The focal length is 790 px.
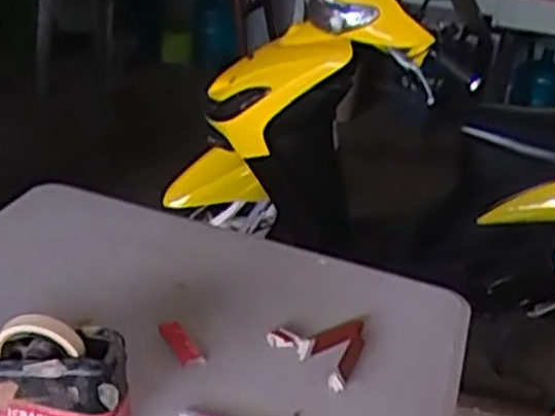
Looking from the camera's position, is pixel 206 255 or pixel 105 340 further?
pixel 206 255

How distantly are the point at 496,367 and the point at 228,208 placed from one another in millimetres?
851

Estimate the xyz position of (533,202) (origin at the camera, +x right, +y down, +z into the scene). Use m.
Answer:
(0.653, -0.014, 2.036)

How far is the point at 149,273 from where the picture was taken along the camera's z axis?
1.068m

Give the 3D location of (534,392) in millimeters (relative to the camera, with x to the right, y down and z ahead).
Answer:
(703, 505, 2184)

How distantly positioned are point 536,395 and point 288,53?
3.762 feet

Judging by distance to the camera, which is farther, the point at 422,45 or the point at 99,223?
the point at 422,45

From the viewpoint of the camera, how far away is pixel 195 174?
6.606 feet

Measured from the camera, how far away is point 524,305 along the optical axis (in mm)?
2017

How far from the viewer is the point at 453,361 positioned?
99.9 cm

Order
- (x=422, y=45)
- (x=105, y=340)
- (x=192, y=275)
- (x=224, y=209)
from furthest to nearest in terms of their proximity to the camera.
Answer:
(x=224, y=209)
(x=422, y=45)
(x=192, y=275)
(x=105, y=340)

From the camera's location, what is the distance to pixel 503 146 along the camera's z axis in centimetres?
208.9

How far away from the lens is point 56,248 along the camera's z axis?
1.057 meters

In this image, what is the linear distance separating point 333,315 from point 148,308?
0.241m

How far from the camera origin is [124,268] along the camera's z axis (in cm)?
107.5

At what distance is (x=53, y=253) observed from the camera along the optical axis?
3.457 feet

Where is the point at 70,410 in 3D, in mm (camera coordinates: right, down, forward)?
(-202, 197, 765)

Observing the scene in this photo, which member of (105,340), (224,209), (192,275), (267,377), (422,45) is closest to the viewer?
(105,340)

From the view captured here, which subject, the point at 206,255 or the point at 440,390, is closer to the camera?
the point at 440,390

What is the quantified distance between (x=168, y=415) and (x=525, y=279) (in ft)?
4.495

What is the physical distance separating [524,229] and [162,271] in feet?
4.105

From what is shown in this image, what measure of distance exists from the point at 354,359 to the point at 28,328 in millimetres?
402

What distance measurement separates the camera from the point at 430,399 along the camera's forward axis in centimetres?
91.8
